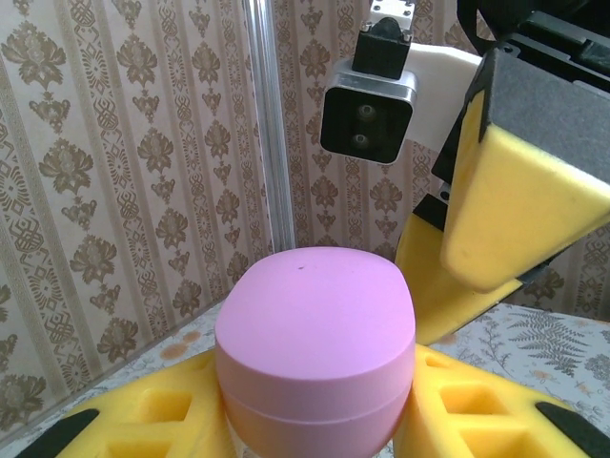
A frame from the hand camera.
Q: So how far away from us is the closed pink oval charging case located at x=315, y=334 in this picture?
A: 6.8 cm.
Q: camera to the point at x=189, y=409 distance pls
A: 6.7 cm.
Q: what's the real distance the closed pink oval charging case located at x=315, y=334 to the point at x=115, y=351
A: 61.7 cm.
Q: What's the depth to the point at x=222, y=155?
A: 73.0 cm.
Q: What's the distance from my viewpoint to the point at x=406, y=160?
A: 69.7 cm.
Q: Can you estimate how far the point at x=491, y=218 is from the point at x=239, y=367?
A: 6.9 cm.
